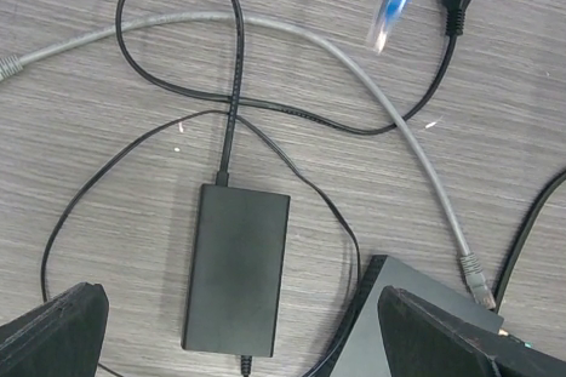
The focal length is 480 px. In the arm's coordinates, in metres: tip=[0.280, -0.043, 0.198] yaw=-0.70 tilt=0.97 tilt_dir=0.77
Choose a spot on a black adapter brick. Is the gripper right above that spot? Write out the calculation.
Black adapter brick: at (236, 266)
Going straight down, the gripper lands at: (210, 288)
Error right in the picture ≈ 0.017 m
Error up in the picture ≈ 0.013 m
Picture right, in the arm's axes = (cos(yaw), sin(yaw)) = (cos(-0.70), sin(-0.70)) = (0.765, -0.644)
Picture up, in the arm's axes = (-sin(yaw), cos(yaw)) = (0.644, 0.765)
Move = error right × picture right + error up × picture up = 0.017 × (0.765, -0.644) + 0.013 × (0.644, 0.765) = (0.021, -0.001) m
Target = tip + move = (0.280, -0.043) + (0.021, -0.001) = (0.301, -0.044) m
Length of the move = √(0.021² + (-0.001)²) = 0.021 m
Lined up (within 0.02 m)? 0.021 ≥ 0.02, so no
